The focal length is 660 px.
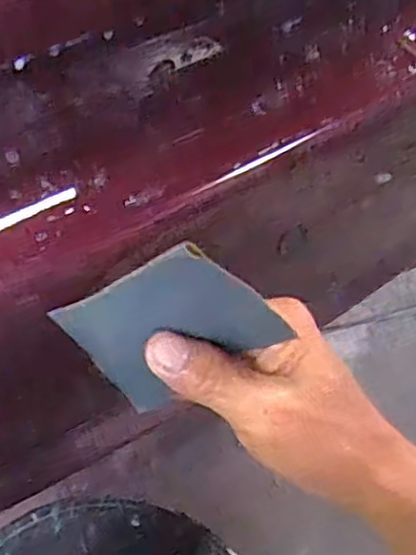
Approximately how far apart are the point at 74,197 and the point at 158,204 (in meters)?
0.043

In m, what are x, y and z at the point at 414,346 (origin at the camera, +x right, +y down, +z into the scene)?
(0.339, 0.119, 1.133)

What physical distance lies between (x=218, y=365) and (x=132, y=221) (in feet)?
0.325

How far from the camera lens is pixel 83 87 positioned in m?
0.375

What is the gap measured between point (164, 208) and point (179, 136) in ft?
0.141

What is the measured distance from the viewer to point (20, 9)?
381 millimetres

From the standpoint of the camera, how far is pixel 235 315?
0.961 feet

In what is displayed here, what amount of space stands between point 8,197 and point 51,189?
0.022 metres

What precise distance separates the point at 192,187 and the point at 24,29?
0.442ft

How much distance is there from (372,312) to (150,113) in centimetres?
84.5

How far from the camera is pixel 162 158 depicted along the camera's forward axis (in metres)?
0.356

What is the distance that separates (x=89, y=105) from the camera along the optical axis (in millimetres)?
367

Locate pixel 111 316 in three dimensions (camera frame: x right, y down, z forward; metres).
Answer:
(-0.048, 0.019, 0.316)

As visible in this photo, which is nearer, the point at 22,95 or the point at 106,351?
the point at 106,351

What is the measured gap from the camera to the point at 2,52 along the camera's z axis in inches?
14.59

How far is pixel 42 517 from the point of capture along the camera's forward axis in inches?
22.52

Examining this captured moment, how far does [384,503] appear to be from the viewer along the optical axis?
0.963ft

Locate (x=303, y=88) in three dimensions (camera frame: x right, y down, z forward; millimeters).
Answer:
(53, -106, 401)

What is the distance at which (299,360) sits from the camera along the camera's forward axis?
28.6 cm
